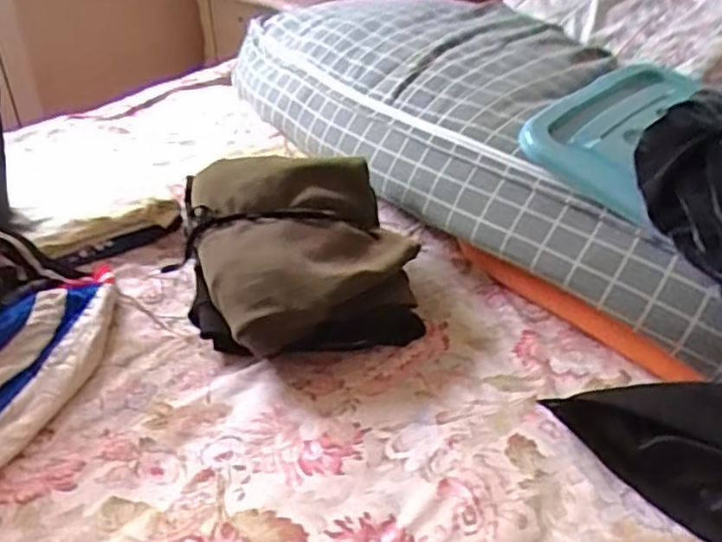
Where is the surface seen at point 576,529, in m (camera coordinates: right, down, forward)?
(0.224, 0.267, 0.714)

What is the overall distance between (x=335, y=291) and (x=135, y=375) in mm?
279

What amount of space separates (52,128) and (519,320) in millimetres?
957

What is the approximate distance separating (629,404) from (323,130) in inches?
28.26

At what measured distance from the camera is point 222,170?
97.7cm

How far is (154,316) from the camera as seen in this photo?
0.975 meters

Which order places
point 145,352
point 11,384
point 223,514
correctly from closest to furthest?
point 223,514 → point 11,384 → point 145,352

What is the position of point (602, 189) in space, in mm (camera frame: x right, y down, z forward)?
(313, -106, 896)

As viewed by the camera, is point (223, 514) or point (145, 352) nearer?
point (223, 514)

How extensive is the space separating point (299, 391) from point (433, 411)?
170mm

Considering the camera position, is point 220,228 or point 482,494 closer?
point 482,494

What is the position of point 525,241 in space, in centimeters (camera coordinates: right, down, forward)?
(22.1, -3.9, 92.4)

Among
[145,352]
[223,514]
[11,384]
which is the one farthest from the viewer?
[145,352]

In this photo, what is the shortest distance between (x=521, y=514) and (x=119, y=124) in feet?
3.496

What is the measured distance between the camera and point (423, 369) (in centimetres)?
90.2

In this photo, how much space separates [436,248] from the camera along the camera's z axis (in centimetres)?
113.2

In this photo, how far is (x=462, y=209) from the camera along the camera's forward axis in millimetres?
986

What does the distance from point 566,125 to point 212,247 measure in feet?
1.702

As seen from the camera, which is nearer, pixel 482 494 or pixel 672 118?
pixel 482 494

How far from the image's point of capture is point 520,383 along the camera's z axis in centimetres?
88.4

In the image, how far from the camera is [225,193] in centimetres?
99.0

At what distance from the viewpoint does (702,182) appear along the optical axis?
31.31 inches

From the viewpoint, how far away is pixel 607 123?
38.70 inches
